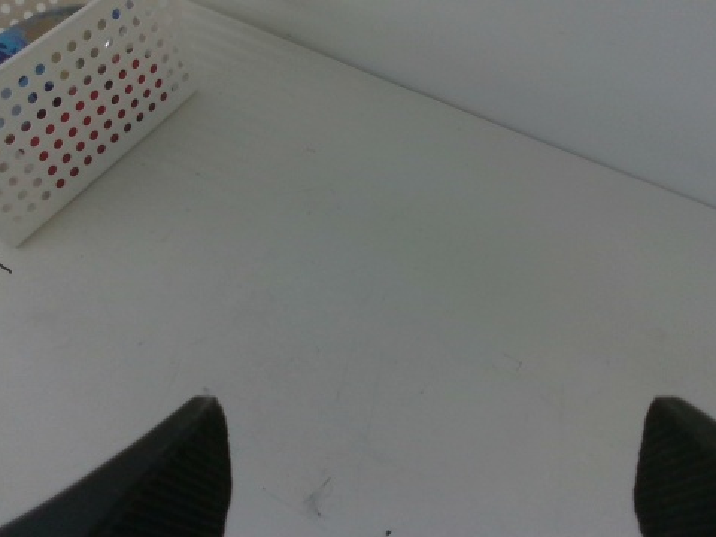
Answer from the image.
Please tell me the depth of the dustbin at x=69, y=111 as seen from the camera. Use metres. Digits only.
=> 0.547
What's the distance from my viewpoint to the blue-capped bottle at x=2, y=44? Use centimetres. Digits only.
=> 56.7
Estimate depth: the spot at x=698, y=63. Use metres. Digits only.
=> 0.484
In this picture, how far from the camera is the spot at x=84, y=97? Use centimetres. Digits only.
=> 55.6
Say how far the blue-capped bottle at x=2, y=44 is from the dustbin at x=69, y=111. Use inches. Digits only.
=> 3.5
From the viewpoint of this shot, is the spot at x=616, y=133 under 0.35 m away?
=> No.
